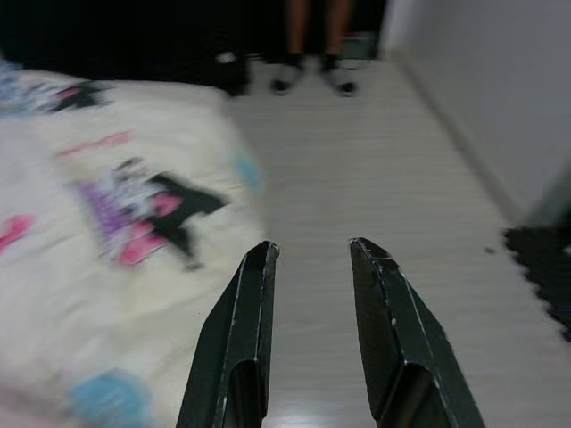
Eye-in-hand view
Prompt: Can you tell how far the spot at pixel (x=197, y=101) is from the camera?
Response: about 817 mm

Prompt: Any idea how far the spot at pixel (x=466, y=395) is from the spot at pixel (x=20, y=226)?
Response: about 553 mm

Prompt: I want to know how far the spot at pixel (x=209, y=200) is from the camera.
Response: about 544 mm

Prompt: Distance of the spot at pixel (x=225, y=206) from camera < 1000 mm?
Response: yes

Prompt: whether the spot at pixel (x=20, y=226) is farther from the viewer than the spot at pixel (x=125, y=141)
Response: no

Prompt: Roughly how far is the spot at pixel (x=225, y=206) from the spot at pixel (x=176, y=213) in the actual scene?
Response: about 74 mm

